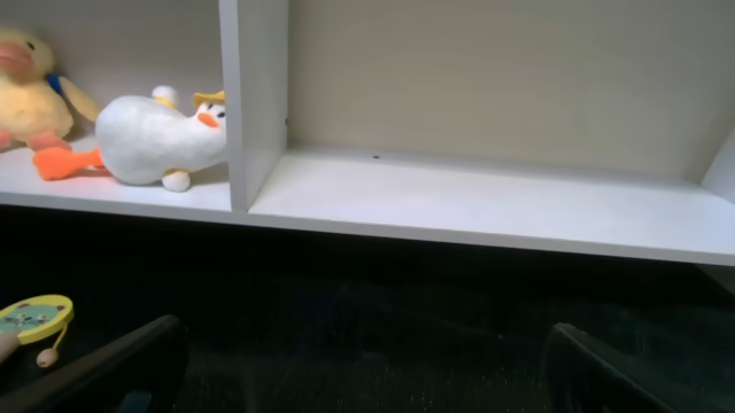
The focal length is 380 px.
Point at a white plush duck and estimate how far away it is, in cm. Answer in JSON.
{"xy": [159, 145], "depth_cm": 30.2}
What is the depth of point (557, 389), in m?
0.090
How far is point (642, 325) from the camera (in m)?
0.366
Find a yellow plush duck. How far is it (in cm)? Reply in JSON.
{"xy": [37, 122], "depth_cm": 36.1}
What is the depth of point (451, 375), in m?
0.293
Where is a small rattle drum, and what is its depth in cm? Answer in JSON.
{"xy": [37, 317], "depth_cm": 28.4}
